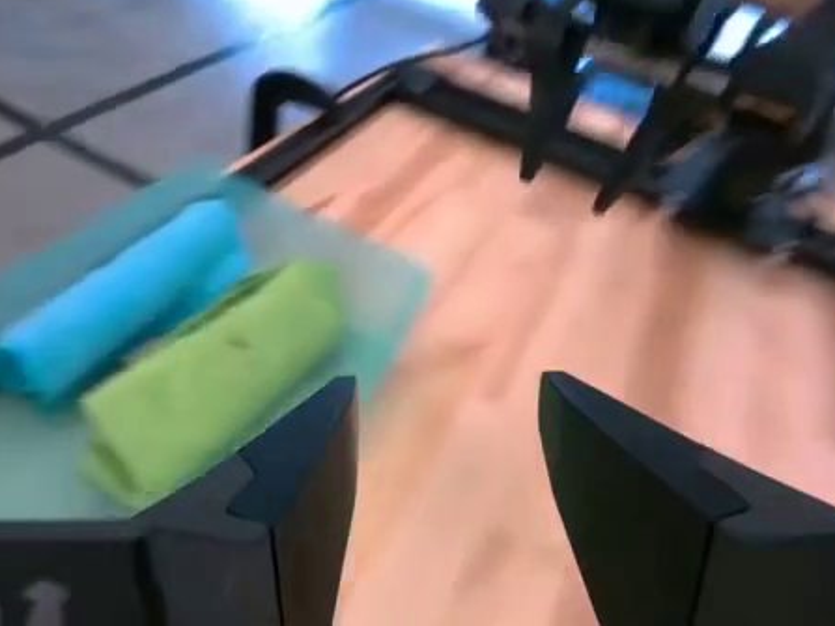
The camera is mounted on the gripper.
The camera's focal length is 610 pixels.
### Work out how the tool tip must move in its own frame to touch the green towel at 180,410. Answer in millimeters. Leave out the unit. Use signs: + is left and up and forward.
(111, -94, 155)

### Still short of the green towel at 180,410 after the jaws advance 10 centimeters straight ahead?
yes

